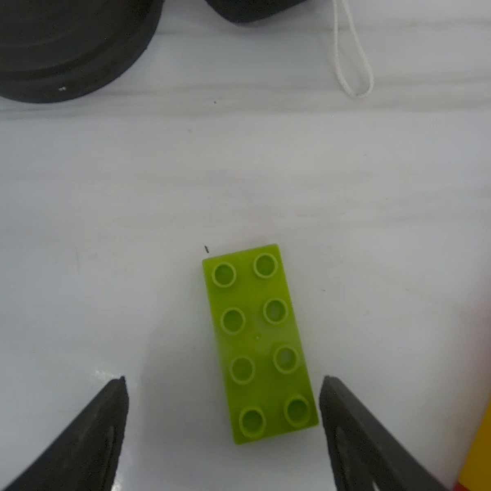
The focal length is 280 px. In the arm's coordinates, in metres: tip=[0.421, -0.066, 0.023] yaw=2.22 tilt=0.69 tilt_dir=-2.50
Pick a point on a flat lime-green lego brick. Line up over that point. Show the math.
Flat lime-green lego brick: pixel (258, 344)
Where the gripper would land: (225, 391)
Error right in the image ≈ 0.013 m
Error up in the image ≈ 0.015 m
Image right, in the arm's axes = (cos(yaw), sin(yaw)) = (cos(2.22), sin(2.22)) = (-0.605, 0.797)
Image up, in the arm's axes = (-sin(yaw), cos(yaw)) = (-0.797, -0.605)
Move = error right × image right + error up × image up = 0.013 × (-0.605, 0.797) + 0.015 × (-0.797, -0.605) = (-0.020, 0.001) m
Goal = tip + move = (0.421, -0.066) + (-0.020, 0.001) = (0.401, -0.065) m
Distance to move = √((-0.020)² + 0.001²) = 0.02002 m
Lined up before the move (within 0.02 m)? 0.02002 ≥ 0.02, so no
